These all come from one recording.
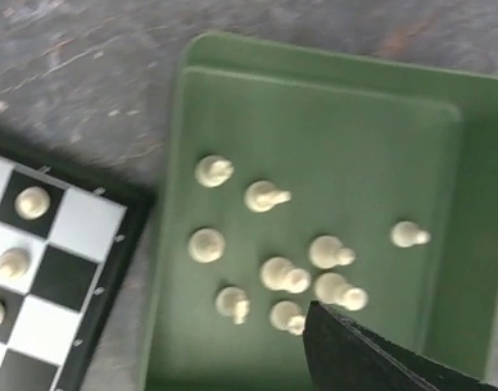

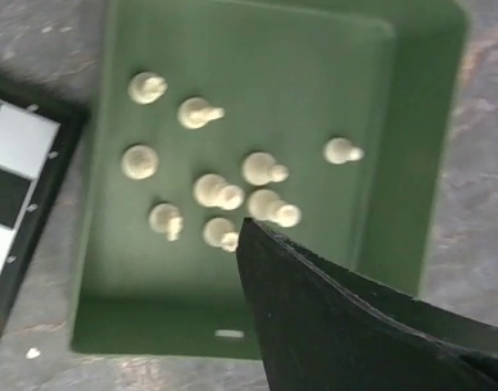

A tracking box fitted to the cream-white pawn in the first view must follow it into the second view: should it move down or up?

up

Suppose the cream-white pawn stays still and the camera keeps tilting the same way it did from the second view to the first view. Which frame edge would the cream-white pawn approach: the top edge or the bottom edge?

the bottom edge

